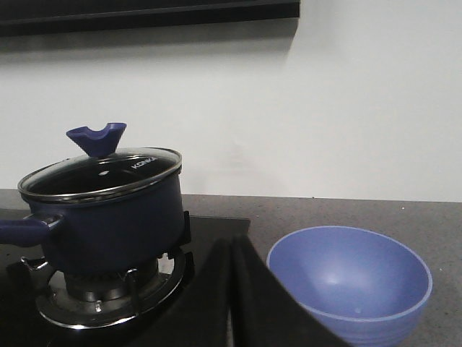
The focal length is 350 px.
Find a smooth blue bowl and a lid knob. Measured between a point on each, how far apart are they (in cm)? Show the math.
Smooth blue bowl: at (363, 283), depth ≈ 40.0 cm
Lid knob: at (98, 144), depth ≈ 38.1 cm
Offset in the image plane ≈ 33.0 cm
Depth offset = 40.0 - 38.1 = 1.9 cm
Straight-line distance = √(offset in the image plane² + depth offset²) = √(33.0² + 1.9²) = 33.1 cm
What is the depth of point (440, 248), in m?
0.487
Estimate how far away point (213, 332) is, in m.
0.065
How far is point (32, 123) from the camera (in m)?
0.700
